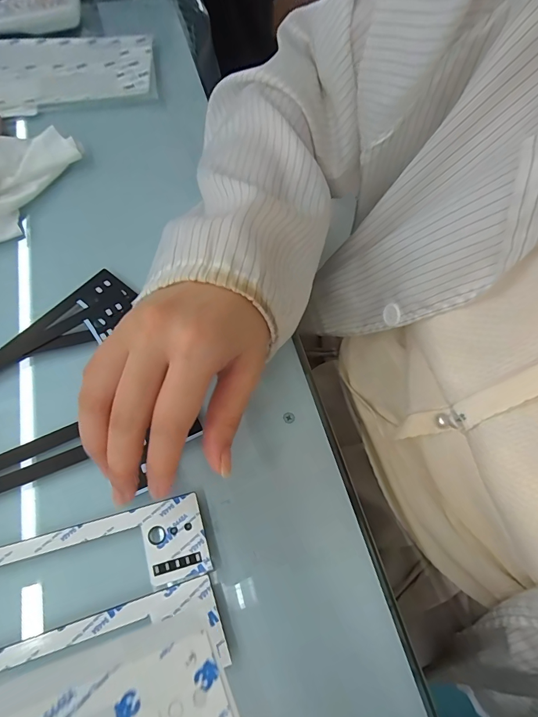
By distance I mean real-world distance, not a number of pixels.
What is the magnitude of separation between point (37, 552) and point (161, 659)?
125 mm

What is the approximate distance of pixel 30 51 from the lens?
1.486 feet

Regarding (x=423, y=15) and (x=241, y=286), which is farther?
(x=423, y=15)

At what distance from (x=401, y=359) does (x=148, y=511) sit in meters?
0.245

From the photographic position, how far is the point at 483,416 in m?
0.238

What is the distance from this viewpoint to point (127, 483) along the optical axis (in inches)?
7.14

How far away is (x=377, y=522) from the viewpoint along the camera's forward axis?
1.009 feet

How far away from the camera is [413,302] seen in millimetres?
273

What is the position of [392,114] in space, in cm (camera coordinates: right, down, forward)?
(7.8, -15.7, 26.6)

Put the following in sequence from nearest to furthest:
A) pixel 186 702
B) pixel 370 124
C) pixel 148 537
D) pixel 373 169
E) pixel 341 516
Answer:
pixel 186 702 → pixel 148 537 → pixel 341 516 → pixel 370 124 → pixel 373 169

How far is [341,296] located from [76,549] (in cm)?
28.2

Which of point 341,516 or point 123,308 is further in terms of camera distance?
point 123,308

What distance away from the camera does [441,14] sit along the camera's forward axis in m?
0.220

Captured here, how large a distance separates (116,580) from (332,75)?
0.352m

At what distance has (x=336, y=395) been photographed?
0.355m

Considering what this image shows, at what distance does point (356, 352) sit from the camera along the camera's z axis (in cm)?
36.3

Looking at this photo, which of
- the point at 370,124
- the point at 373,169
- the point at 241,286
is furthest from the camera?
the point at 373,169

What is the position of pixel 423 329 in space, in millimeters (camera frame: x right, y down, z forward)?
(105, -18, 275)

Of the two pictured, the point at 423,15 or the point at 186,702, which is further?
the point at 423,15

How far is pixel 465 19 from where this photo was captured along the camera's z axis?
223 millimetres

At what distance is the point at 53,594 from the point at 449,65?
1.248ft

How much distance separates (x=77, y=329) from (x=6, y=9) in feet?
1.547

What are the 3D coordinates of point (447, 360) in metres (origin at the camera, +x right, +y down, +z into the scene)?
(0.116, 0.003, 0.262)
